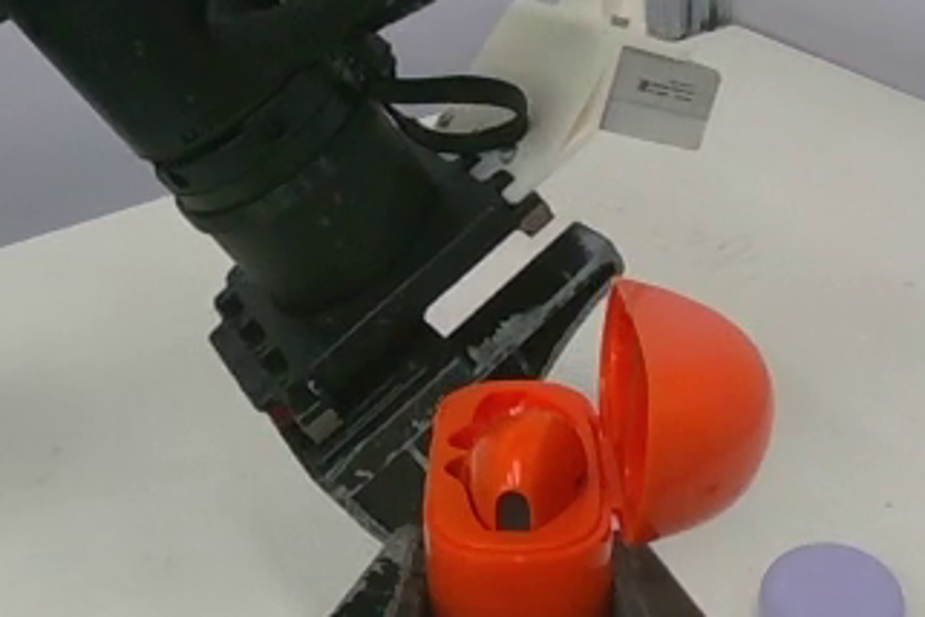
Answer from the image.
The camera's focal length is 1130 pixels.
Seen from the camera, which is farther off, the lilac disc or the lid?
It would be the lilac disc.
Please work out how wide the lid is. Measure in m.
Close to 0.019 metres.
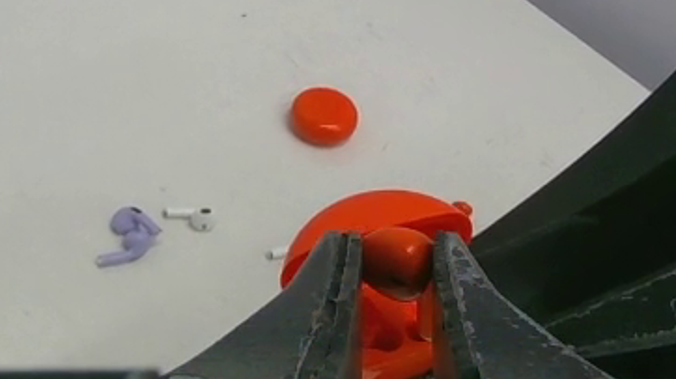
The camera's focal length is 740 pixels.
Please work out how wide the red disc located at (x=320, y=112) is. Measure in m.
Close to 0.047 metres.
